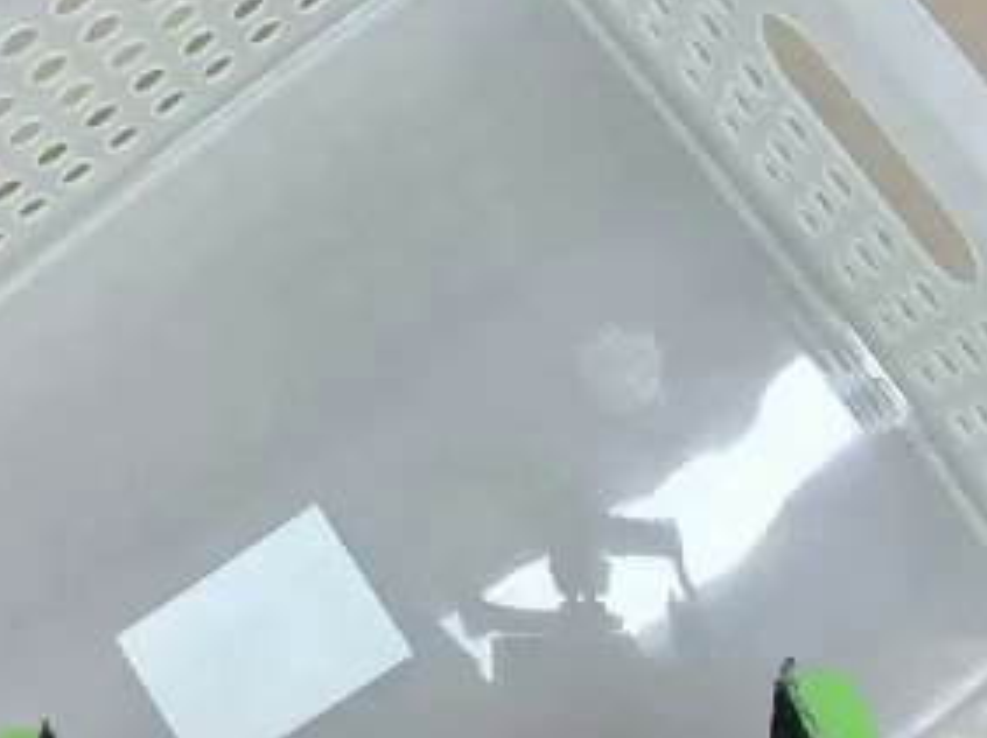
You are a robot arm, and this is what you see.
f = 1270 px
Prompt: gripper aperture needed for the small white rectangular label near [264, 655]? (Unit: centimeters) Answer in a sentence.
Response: Side to side, the width of the small white rectangular label near [264, 655] is about 3.5cm.

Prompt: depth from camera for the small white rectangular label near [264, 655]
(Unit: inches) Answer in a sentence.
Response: Seen from the camera, the small white rectangular label near [264, 655] lies at a depth of 9.6in.

